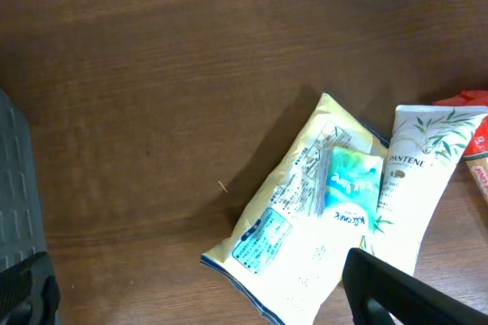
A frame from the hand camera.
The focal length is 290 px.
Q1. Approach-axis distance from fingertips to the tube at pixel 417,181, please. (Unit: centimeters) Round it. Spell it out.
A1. Seventeen centimetres

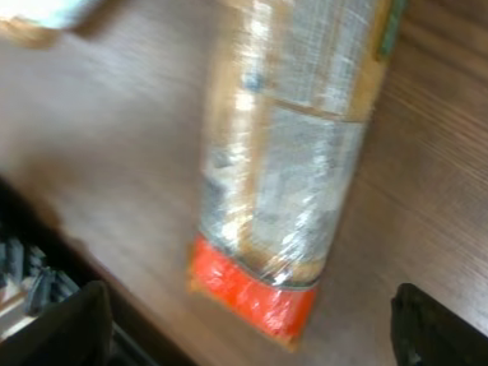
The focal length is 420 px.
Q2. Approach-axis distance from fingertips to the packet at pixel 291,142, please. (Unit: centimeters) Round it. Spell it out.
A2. Nine centimetres

